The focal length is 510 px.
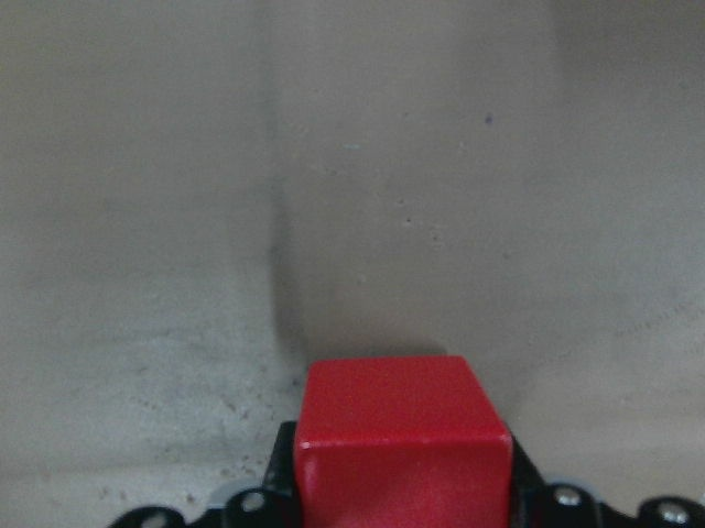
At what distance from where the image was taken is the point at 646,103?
0.504 feet

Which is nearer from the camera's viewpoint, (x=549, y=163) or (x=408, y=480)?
(x=408, y=480)

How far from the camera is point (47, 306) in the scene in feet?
0.53

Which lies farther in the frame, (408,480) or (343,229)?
(343,229)

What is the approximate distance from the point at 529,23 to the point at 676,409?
136 millimetres

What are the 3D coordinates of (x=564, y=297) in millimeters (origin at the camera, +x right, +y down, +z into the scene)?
(68, 11, 165)

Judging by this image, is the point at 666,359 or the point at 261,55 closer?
the point at 261,55

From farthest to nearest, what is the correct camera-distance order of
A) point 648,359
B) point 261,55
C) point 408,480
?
point 648,359, point 261,55, point 408,480

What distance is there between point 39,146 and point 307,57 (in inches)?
3.32

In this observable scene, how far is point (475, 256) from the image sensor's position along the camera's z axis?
16.2 cm

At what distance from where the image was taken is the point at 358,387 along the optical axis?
0.458 ft

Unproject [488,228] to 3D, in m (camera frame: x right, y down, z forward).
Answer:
(0.042, -0.011, 0.160)

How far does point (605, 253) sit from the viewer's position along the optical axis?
163 millimetres

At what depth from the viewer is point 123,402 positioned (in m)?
0.17

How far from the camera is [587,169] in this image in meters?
0.16

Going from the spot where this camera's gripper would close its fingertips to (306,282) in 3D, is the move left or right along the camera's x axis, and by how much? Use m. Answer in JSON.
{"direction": "left", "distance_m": 0.027}

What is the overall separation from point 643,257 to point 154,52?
16.2 cm

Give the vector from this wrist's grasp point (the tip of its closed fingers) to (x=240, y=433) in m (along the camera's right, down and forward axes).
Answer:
(-0.050, 0.000, 0.012)

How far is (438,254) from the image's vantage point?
16.1cm

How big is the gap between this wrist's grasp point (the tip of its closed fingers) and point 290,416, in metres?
0.04

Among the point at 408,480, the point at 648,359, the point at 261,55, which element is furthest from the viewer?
the point at 648,359

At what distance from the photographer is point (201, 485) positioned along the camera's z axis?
0.18 m

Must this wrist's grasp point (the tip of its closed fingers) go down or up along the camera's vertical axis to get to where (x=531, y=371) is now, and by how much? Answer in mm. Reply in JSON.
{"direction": "up", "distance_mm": 22}

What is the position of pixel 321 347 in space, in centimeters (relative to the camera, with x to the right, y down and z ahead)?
(-1.1, 2.7, 16.7)

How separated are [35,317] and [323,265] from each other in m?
0.09

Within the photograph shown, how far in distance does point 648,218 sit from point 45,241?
7.39 inches

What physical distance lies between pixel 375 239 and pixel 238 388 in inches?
2.63
